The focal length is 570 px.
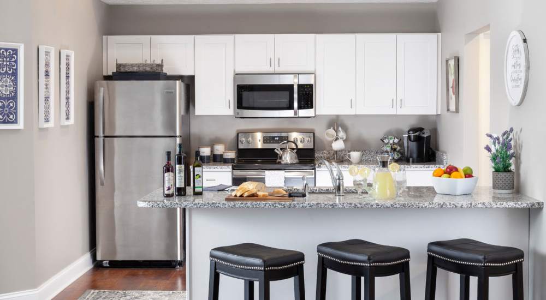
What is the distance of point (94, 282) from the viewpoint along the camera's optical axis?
463 cm

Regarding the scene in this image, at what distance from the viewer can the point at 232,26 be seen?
5.79 meters

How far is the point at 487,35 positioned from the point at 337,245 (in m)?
2.79

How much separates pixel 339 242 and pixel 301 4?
135 inches

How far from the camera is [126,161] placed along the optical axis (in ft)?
16.6

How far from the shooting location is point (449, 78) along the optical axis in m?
5.10

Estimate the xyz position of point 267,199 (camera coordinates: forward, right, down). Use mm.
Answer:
(3025, -28, 266)

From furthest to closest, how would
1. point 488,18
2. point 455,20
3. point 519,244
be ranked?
point 455,20
point 488,18
point 519,244

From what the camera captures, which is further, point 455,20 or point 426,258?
point 455,20

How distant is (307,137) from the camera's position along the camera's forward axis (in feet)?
18.9

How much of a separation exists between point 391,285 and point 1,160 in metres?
2.71

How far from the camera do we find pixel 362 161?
5707mm

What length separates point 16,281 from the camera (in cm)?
398

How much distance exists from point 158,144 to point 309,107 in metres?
1.46

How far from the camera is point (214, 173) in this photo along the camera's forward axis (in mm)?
5309

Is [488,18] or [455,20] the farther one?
[455,20]

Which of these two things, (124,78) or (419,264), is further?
(124,78)

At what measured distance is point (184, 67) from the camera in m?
5.48

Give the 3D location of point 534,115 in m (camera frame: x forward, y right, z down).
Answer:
(3.11, 1.43, -0.19)

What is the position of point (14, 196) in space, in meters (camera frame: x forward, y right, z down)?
(3.95, -1.80, 0.32)

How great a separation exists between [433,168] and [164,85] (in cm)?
256

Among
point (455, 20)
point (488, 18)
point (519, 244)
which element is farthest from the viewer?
point (455, 20)

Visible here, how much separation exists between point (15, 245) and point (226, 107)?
2310mm
